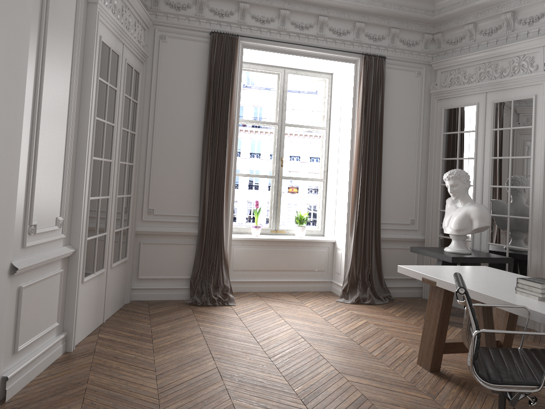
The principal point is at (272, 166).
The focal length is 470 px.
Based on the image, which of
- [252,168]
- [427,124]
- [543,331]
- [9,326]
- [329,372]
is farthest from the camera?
[252,168]

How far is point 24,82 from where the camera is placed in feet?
9.29

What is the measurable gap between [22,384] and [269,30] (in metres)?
4.41

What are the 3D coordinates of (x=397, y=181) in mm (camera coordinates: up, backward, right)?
(-207, -6248, 1665)

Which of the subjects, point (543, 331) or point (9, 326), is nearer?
point (9, 326)

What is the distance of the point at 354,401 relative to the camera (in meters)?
3.05

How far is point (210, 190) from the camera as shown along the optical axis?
545 cm

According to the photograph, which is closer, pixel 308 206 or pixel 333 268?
pixel 333 268

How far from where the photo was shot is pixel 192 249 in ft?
17.9

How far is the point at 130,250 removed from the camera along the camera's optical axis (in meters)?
5.11

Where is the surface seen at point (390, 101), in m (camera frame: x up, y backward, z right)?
(0.85, -6.25, 1.57)

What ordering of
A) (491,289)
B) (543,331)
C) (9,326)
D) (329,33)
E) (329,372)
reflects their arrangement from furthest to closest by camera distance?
(329,33) → (543,331) → (329,372) → (491,289) → (9,326)

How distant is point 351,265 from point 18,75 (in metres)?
4.34

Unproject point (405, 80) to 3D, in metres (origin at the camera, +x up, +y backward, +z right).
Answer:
(1.16, -6.32, 1.79)

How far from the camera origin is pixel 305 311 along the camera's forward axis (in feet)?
17.0

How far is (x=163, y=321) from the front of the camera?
4.51m

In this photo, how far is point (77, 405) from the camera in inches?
109

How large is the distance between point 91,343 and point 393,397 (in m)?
2.38

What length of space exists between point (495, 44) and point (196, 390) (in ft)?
16.4

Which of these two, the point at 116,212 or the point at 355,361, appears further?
the point at 116,212

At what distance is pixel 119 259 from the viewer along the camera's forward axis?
4.75 meters

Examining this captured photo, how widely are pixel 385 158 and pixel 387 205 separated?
62 cm

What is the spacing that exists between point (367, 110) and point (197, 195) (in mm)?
2400
